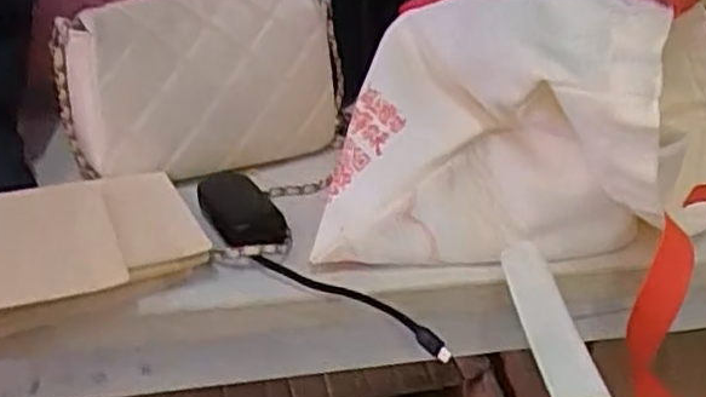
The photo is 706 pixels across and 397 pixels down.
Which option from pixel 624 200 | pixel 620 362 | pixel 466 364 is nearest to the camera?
pixel 624 200

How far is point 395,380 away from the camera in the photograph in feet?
2.743

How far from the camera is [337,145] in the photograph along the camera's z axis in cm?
68.5

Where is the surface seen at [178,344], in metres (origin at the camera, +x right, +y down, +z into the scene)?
(-0.107, 0.090, 0.513)

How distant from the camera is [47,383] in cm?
51.6

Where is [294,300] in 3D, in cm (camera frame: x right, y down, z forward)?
(-3.5, 6.2, 50.6)

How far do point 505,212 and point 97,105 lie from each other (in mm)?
289

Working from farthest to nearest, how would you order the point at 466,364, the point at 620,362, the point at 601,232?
the point at 466,364 > the point at 620,362 > the point at 601,232

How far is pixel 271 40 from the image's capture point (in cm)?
65.0

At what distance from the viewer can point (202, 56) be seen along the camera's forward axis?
614mm

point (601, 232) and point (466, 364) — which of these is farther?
point (466, 364)

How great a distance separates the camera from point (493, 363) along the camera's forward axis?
868mm

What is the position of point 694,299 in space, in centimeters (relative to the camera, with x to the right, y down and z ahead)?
(24.7, 7.3, 58.4)

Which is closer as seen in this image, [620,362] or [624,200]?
[624,200]

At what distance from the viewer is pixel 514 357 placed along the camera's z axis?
852 mm

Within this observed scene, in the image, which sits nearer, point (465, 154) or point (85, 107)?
point (465, 154)

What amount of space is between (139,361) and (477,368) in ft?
1.511

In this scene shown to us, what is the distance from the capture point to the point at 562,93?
0.451m

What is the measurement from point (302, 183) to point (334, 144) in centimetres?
6.7

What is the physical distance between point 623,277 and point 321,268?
0.655ft

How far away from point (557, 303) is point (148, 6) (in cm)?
36.0

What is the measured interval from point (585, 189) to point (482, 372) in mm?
427

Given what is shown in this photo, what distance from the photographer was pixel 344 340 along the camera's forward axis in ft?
1.751
